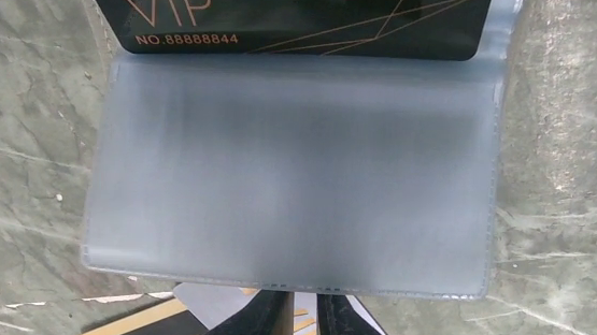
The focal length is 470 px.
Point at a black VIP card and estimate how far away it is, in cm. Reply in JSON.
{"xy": [399, 12], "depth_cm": 9.9}
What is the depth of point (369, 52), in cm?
10.9
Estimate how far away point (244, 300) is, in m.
0.163
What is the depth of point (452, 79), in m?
0.111
